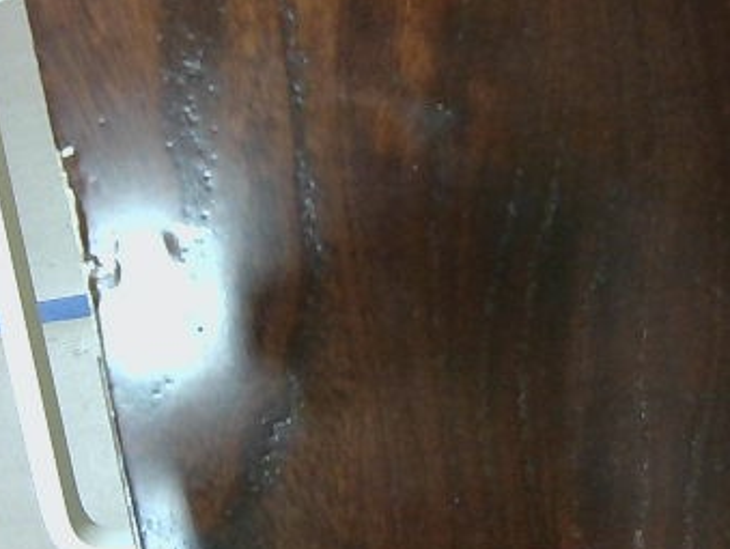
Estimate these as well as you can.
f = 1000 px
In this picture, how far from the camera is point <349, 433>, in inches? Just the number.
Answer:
7.9
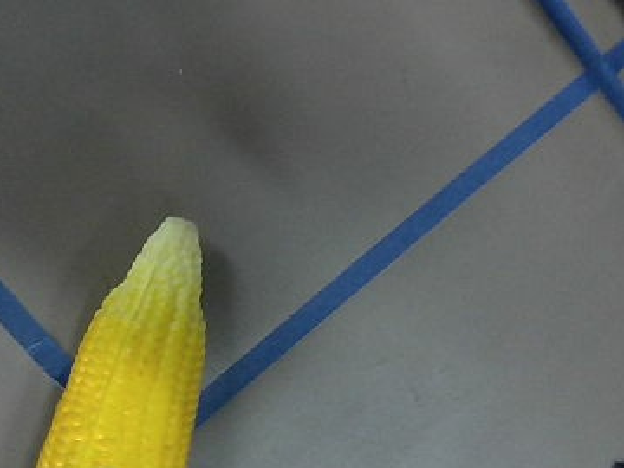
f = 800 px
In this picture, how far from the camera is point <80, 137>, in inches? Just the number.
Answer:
11.3
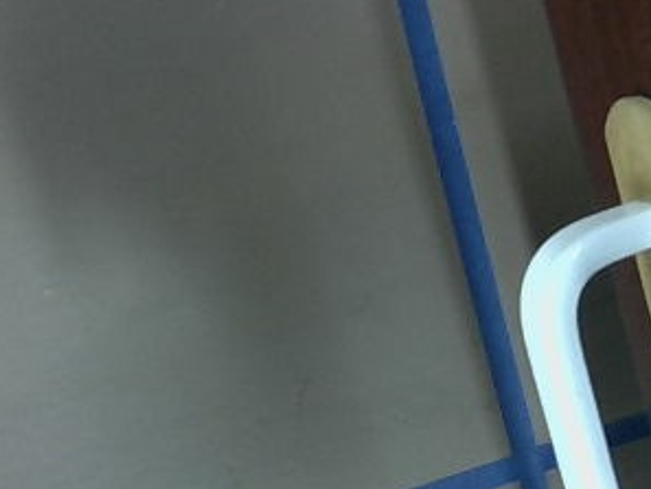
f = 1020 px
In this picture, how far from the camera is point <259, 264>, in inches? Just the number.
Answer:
13.3
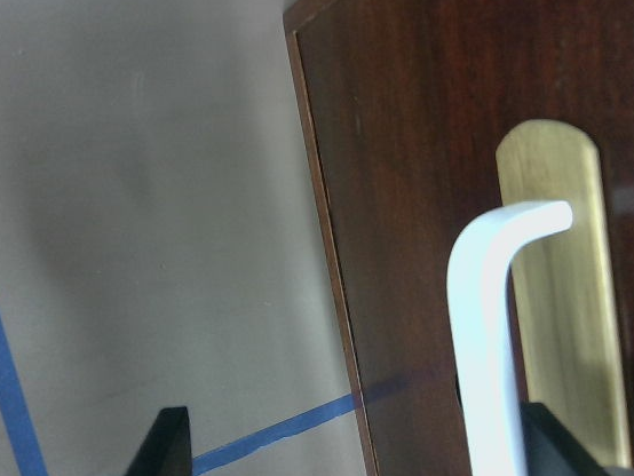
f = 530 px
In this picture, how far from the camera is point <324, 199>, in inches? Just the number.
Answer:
10.8
